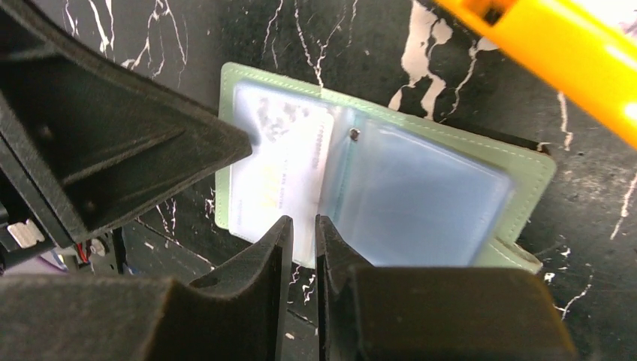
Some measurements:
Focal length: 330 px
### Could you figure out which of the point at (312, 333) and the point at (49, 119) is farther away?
The point at (312, 333)

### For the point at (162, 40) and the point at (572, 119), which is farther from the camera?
The point at (162, 40)

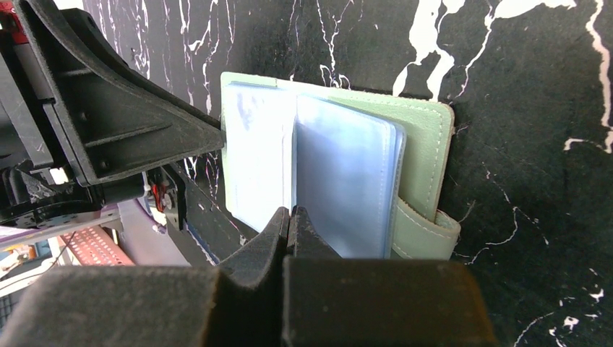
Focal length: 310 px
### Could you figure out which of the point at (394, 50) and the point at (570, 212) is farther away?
The point at (394, 50)

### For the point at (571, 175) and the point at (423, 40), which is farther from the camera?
The point at (423, 40)

